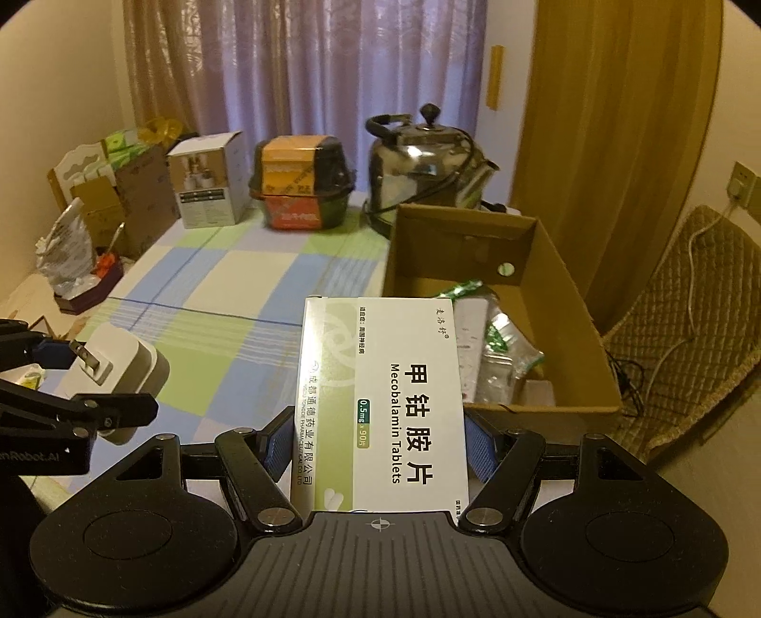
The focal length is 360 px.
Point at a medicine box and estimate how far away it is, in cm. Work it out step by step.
Position in the image: (385, 399)
Opposite edges: (296, 403), (463, 410)
Size in pixels = sqrt((463 - 296)^2 + (410 - 403)^2) = 167 px
Actual size ≈ 6.3 cm
Distance = focal length * actual size / size in pixels = 360 * 6.3 / 167 = 13.6 cm
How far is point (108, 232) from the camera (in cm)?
105.0
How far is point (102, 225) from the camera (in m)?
1.025
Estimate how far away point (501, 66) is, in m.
0.794
